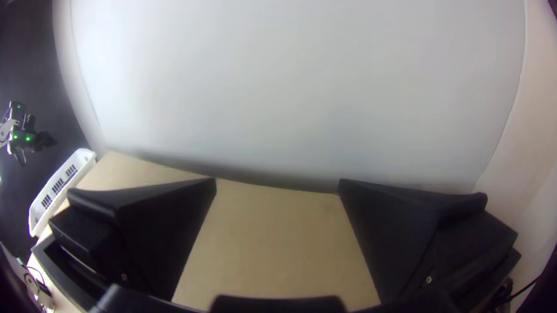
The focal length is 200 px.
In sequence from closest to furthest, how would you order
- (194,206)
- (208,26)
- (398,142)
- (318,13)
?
(194,206) → (318,13) → (208,26) → (398,142)

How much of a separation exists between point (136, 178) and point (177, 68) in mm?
370

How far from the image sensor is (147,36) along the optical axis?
0.449 m

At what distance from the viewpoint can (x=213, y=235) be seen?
0.366m

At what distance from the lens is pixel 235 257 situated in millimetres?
326

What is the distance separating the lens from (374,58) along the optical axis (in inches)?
14.39

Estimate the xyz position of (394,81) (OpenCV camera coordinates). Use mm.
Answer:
(257, -115, 379)

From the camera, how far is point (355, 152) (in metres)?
0.510

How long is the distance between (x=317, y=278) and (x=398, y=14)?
52.9 cm

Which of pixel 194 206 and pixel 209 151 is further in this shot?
pixel 209 151

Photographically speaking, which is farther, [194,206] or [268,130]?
[268,130]

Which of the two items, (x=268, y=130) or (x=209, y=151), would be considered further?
(x=209, y=151)

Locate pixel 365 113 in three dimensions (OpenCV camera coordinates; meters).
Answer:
(0.206, -0.047, 0.441)

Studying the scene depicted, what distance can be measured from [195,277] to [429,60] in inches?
25.96

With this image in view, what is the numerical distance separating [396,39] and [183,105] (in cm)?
59.5

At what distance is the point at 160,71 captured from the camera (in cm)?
50.8

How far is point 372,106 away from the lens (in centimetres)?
42.7

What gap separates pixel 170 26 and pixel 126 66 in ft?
0.948

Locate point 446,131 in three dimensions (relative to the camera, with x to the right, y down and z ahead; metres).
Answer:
(0.456, -0.005, 0.401)

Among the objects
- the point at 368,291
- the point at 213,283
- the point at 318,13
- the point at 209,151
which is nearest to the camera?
the point at 368,291

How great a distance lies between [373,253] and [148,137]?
0.860 metres

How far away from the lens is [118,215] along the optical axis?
3.8cm

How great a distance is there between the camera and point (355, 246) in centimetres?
32.5
